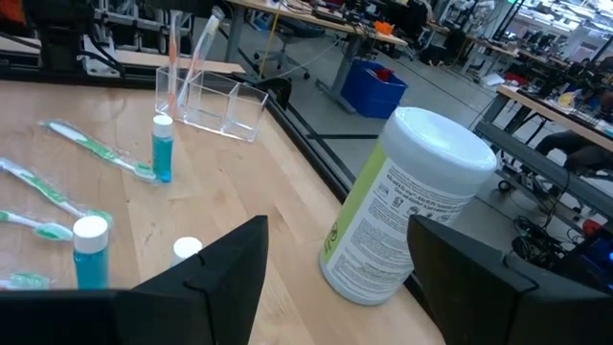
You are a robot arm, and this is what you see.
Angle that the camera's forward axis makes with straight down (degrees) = 56
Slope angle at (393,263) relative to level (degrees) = 89
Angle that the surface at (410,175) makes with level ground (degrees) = 88
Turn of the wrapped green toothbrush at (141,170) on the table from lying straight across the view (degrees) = 21
